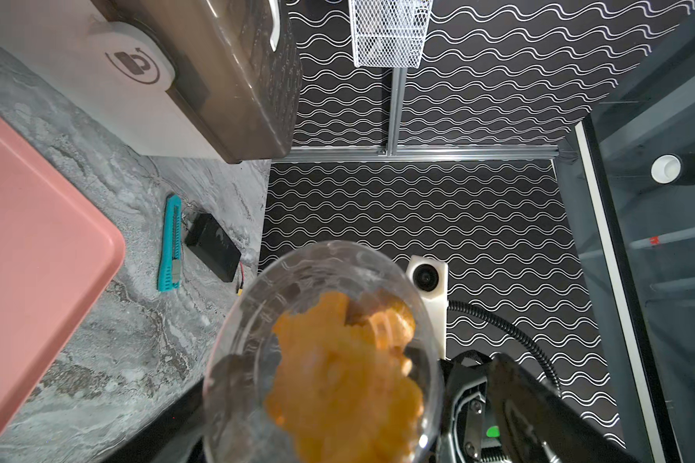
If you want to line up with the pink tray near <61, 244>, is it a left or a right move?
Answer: left
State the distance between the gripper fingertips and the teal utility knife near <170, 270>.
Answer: 44.3cm
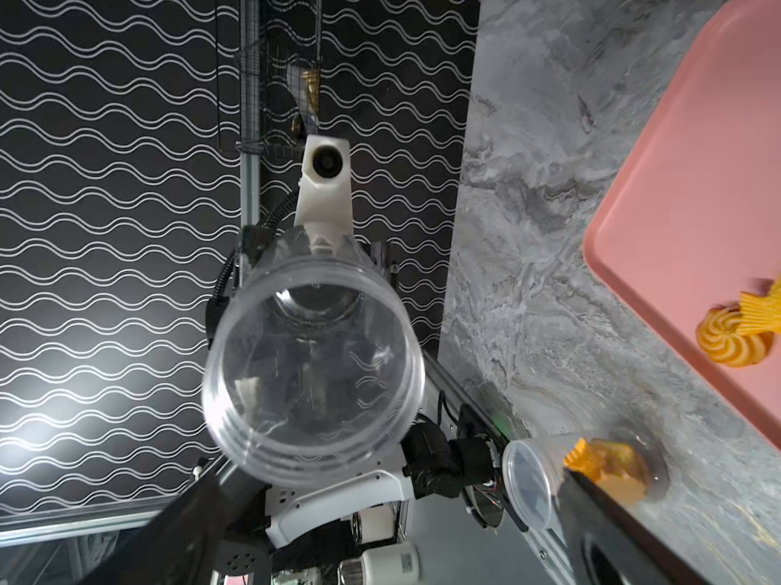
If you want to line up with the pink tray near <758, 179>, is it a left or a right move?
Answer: right
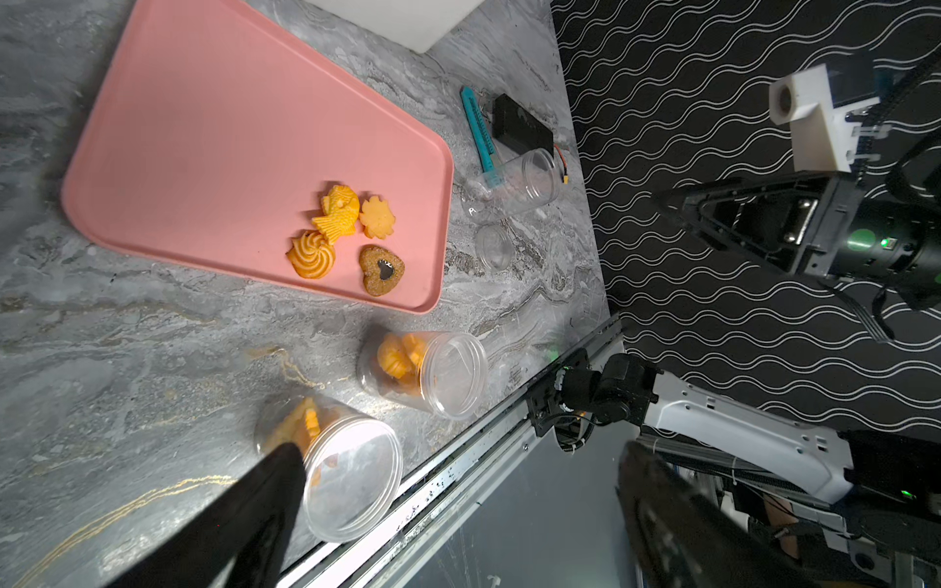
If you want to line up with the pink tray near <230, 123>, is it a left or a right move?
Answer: left
